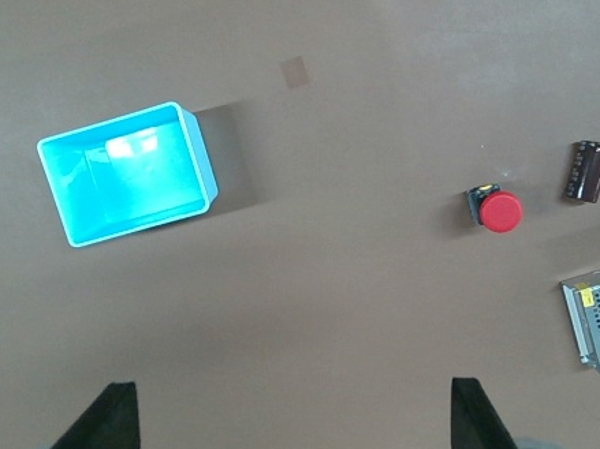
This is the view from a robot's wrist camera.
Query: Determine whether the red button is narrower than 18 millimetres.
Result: no
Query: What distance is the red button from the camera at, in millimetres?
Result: 489 millimetres
